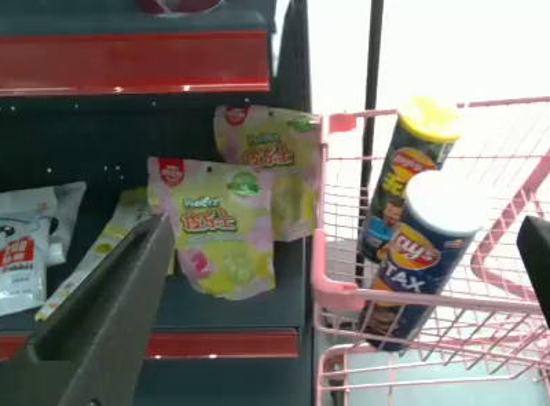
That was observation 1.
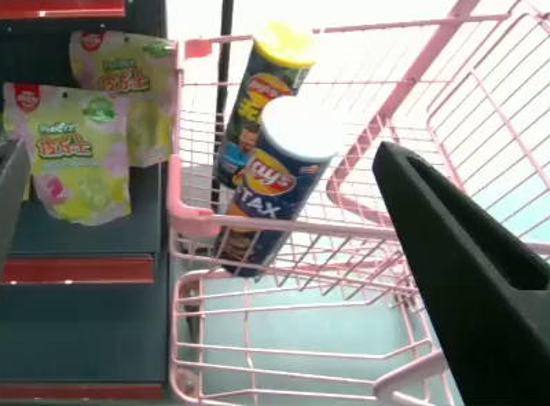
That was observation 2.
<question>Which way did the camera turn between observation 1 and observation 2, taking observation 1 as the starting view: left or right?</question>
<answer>right</answer>
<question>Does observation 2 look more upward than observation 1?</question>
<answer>no</answer>
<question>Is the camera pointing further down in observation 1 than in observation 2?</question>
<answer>no</answer>
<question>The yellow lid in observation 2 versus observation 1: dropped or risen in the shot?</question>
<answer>risen</answer>
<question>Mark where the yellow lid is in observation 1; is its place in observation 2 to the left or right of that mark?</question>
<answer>left</answer>
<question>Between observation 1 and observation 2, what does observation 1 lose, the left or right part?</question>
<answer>right</answer>
